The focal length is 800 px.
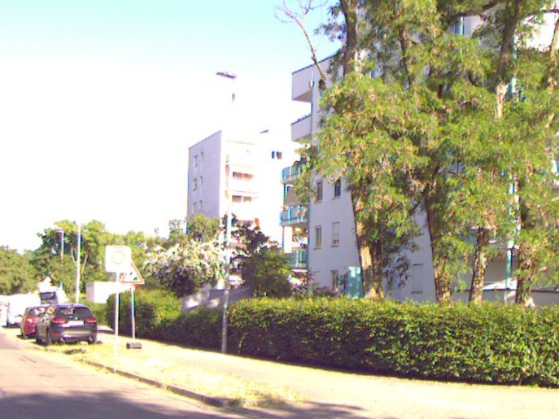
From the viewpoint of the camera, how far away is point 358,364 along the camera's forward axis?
1881 cm

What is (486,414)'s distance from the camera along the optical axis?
12.0 meters

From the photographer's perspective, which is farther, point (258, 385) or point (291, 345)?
point (291, 345)

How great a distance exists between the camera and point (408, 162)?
21549 millimetres

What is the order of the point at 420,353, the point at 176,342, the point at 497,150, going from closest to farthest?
the point at 420,353, the point at 497,150, the point at 176,342

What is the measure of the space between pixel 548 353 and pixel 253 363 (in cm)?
704

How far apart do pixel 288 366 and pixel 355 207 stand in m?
5.51

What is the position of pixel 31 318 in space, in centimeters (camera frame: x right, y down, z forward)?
(-1113, 467, 3527)

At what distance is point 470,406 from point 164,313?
2027 cm

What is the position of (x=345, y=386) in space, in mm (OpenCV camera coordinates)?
(1251, 3217, 14917)

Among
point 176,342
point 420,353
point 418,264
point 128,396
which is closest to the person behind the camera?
point 128,396

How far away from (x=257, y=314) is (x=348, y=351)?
15.7 feet

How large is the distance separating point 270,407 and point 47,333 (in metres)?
18.7

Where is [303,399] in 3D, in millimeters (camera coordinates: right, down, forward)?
(409, 3080, 13339)

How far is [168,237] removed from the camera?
206 feet

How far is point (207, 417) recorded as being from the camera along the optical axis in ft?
36.0

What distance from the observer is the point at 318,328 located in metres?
19.9

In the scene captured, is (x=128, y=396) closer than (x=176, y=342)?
Yes

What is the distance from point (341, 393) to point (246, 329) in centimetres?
1004

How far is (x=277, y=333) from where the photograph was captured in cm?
2225

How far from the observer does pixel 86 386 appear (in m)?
14.4

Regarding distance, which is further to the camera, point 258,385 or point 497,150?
point 497,150

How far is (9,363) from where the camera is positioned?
61.9 feet
